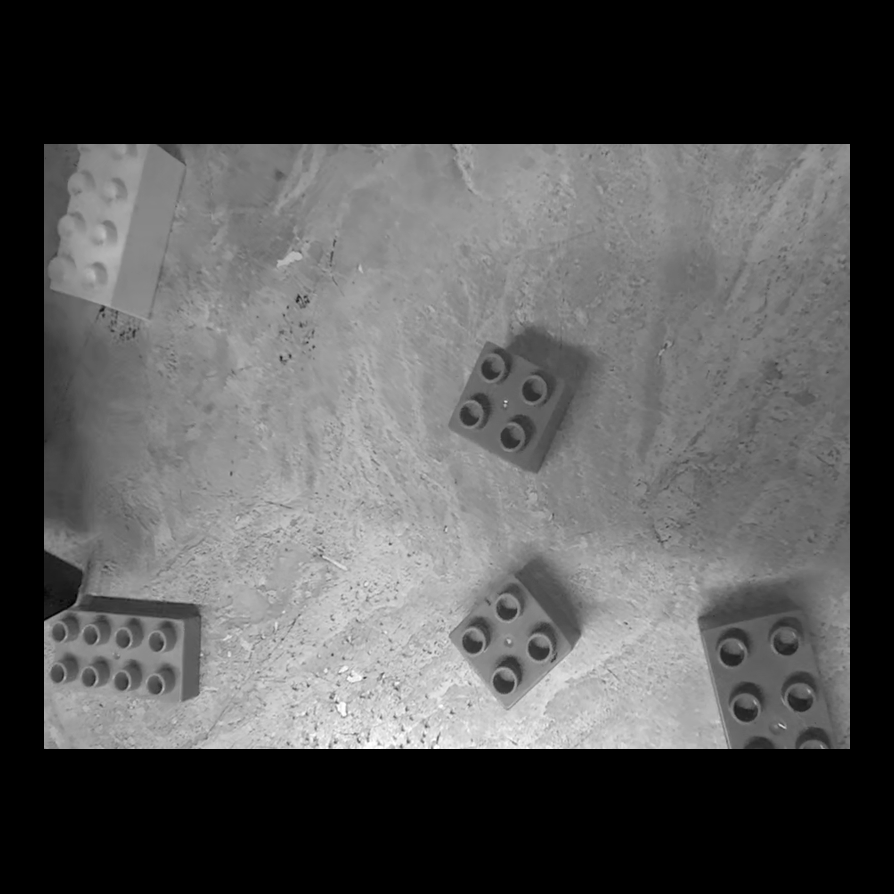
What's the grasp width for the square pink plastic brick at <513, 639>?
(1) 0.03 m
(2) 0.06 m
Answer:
1
